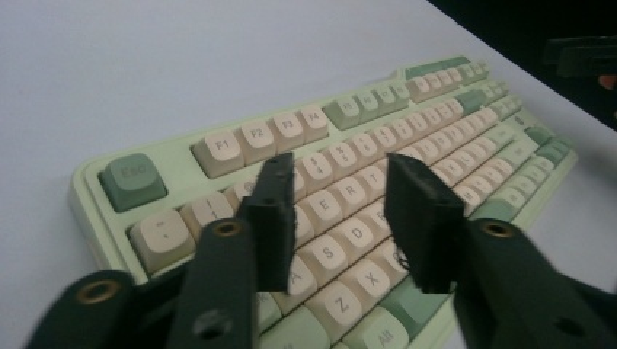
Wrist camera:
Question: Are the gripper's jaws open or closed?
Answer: The gripper's jaws are open, with a gap between them.

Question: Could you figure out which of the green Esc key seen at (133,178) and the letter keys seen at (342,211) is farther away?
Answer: letter keys

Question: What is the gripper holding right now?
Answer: The gripper isn't holding anything.

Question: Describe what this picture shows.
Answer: A pale green keyboard with cream and green keys lies on a light surface, seen past the two dark jaws of a gripper.

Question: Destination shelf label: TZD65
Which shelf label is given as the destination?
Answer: TZD65

